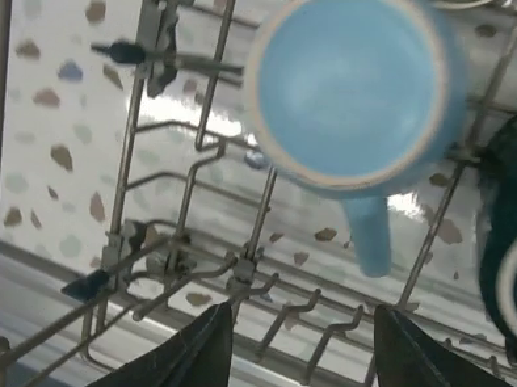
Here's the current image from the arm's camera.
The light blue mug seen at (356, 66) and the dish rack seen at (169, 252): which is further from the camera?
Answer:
dish rack
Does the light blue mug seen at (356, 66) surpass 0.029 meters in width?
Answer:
Yes
